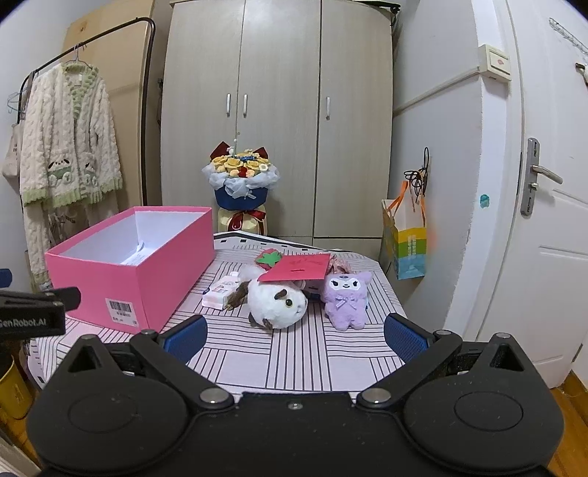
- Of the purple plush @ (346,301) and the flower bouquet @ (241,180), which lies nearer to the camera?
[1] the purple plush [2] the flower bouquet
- 1
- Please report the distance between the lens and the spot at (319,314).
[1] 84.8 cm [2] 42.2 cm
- 2
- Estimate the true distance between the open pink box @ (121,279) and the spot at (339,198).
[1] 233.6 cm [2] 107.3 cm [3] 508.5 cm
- 2
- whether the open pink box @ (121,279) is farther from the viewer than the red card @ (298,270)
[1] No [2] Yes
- 1
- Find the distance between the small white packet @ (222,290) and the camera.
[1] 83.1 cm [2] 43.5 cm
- 2
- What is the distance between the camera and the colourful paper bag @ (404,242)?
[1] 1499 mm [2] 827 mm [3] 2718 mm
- 2
